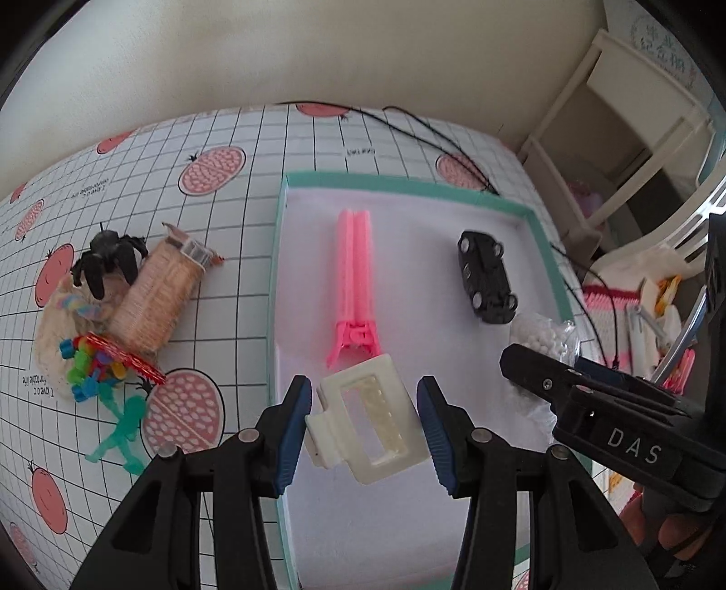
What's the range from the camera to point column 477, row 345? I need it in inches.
7.6 inches

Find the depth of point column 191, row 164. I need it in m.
0.210 metres

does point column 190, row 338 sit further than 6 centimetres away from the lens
yep

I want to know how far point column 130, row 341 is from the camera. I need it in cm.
11.4 centimetres

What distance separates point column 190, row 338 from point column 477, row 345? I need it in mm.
202 millimetres

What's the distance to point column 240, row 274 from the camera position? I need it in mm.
182 millimetres

